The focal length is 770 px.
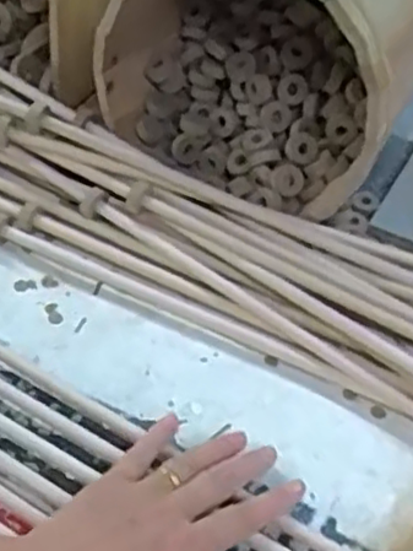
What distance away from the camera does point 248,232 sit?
2.010ft

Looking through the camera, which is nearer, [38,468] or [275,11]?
[38,468]

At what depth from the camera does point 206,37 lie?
67.7 centimetres

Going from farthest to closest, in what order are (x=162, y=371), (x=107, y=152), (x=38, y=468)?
(x=107, y=152), (x=162, y=371), (x=38, y=468)

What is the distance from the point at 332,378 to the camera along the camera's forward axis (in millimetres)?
565

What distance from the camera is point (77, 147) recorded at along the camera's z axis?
0.626 m

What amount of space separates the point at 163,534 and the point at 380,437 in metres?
0.187

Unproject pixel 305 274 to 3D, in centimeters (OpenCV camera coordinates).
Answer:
(7.5, 0.0, 60.4)

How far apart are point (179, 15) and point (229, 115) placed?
0.306ft

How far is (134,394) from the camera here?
1.765 feet

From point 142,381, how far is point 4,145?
23.3cm

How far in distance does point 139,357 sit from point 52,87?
28.7 centimetres

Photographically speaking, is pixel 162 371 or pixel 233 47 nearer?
pixel 162 371

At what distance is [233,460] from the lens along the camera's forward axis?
0.488 metres

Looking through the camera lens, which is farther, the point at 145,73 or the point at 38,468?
the point at 145,73

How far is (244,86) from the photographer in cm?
66.2

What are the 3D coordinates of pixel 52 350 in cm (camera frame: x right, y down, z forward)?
(-11.5, 5.6, 56.0)

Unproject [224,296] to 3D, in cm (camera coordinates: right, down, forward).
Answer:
(1.3, 1.7, 59.9)

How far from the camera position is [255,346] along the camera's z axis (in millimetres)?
575

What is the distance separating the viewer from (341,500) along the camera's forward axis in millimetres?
498

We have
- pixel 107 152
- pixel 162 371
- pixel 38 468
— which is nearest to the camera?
pixel 38 468

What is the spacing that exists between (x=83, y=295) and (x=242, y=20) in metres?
0.273

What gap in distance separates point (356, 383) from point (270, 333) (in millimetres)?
72
